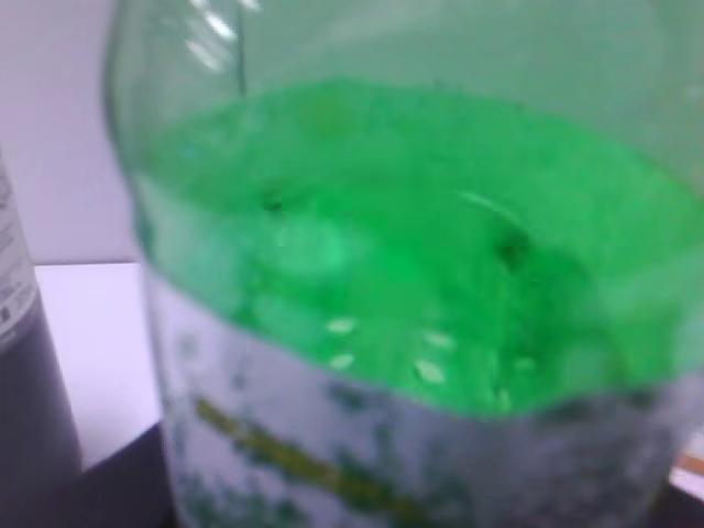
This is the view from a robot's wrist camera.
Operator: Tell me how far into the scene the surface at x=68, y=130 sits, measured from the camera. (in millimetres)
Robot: It's about 293mm away.
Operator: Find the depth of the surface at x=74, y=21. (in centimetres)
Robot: Looks like 27cm.
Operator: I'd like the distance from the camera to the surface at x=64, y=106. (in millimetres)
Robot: Close to 287mm.
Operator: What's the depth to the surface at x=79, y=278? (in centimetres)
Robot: Depth: 31cm.
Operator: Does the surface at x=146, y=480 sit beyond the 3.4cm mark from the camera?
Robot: Yes
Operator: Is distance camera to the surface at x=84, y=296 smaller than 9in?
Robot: No
